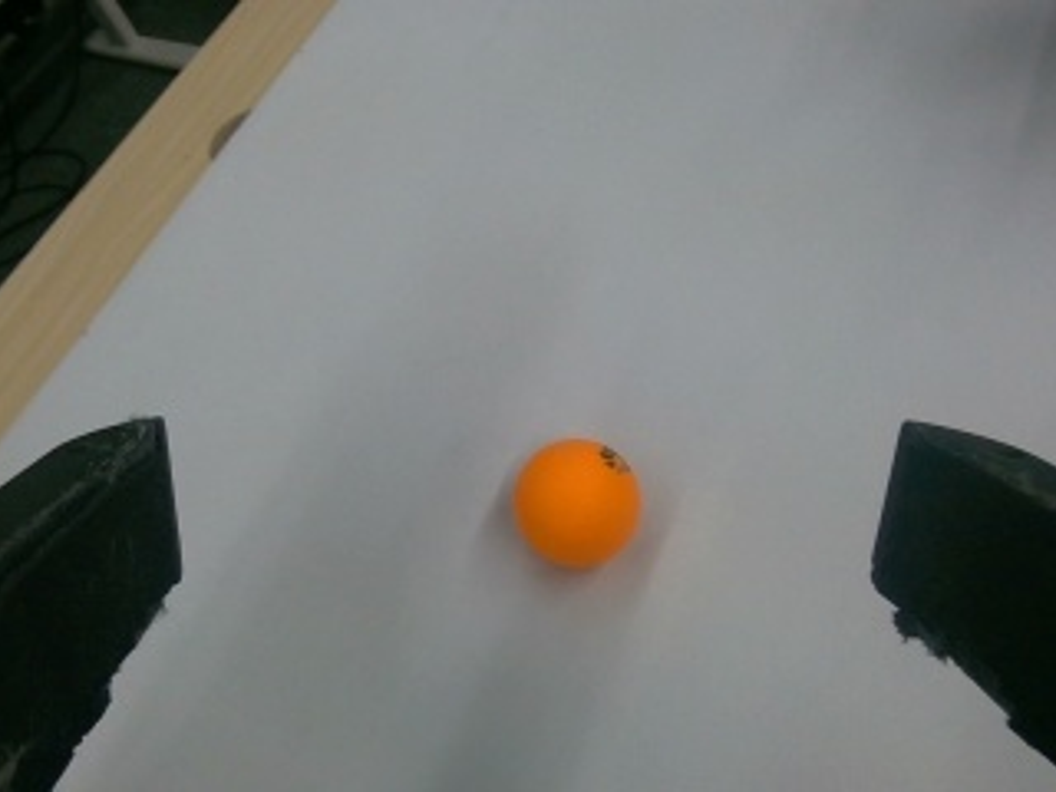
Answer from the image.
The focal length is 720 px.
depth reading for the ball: 22 cm.
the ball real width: 4 cm.
